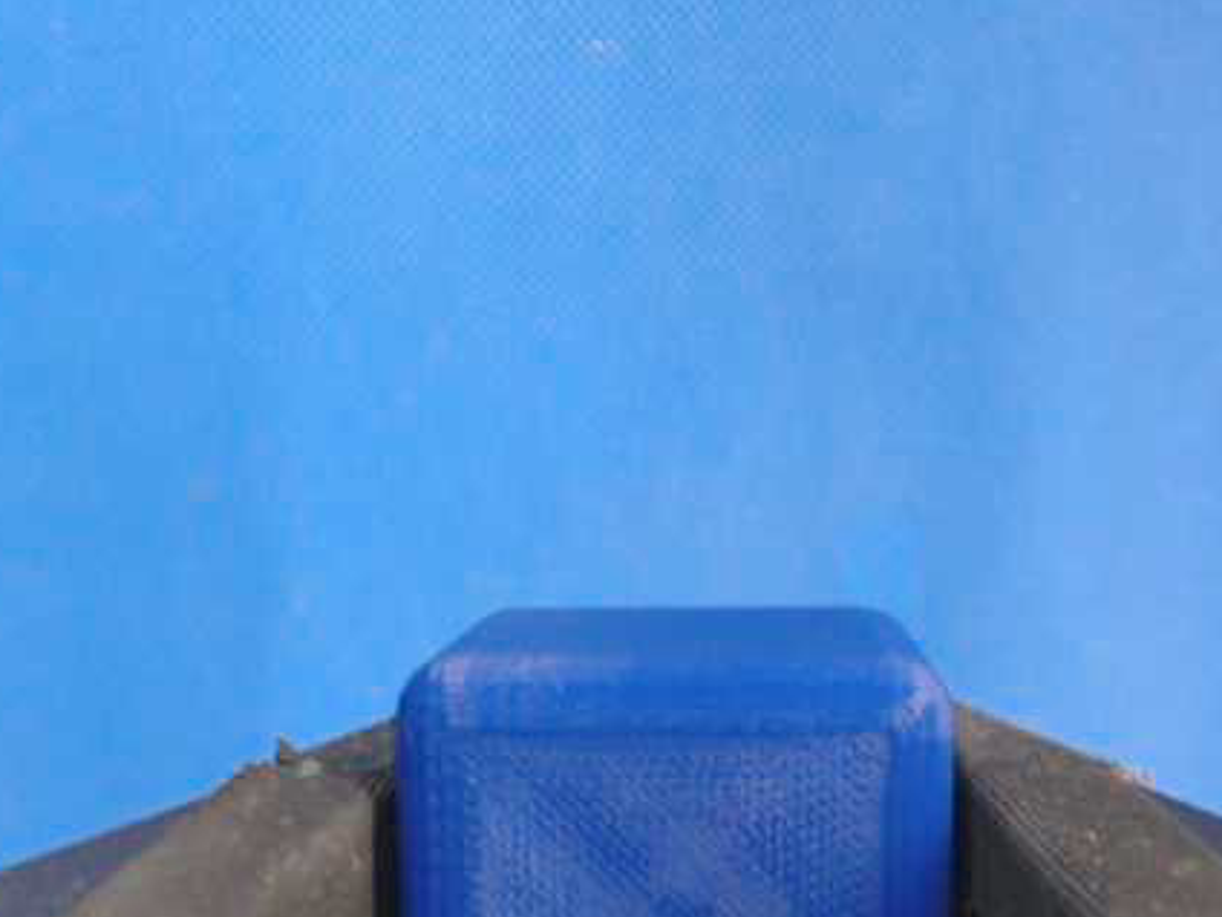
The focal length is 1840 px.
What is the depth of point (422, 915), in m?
0.124
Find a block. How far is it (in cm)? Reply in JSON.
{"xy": [675, 912], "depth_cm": 12.2}
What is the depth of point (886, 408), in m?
0.260
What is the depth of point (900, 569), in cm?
26.5
